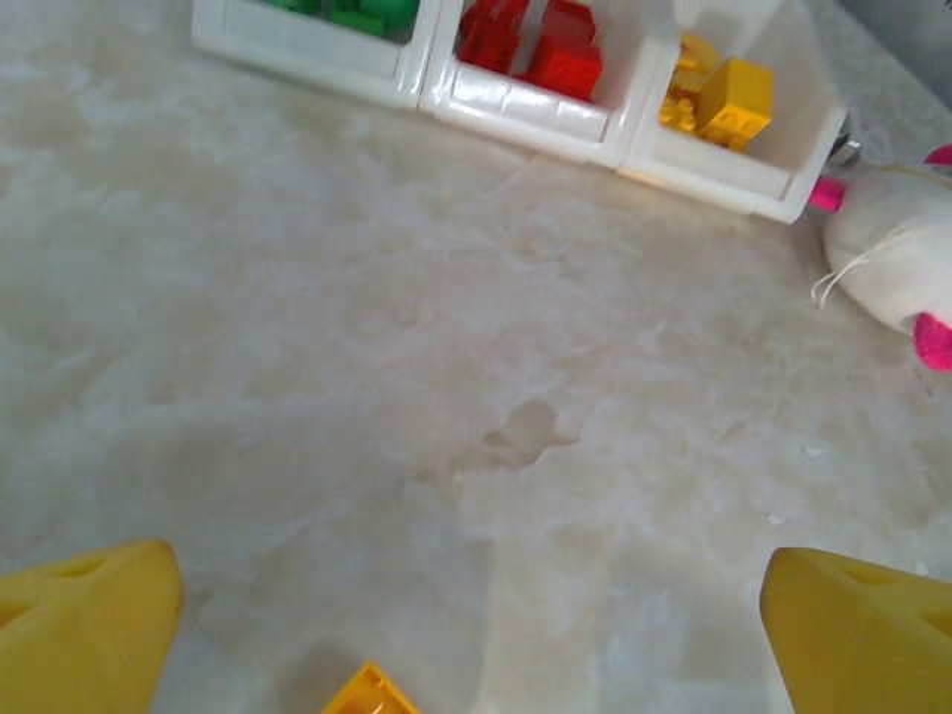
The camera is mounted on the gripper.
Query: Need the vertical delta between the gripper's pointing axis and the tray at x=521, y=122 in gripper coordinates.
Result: 0.049 meters up
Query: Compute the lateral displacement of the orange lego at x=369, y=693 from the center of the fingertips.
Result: 0.033 meters to the left
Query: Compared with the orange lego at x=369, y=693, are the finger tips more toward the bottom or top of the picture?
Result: top
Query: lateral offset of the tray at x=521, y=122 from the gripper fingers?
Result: 0.028 meters to the right
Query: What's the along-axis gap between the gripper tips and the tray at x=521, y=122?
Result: 0.284 meters
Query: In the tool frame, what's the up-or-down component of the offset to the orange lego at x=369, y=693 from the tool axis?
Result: 0.110 meters down
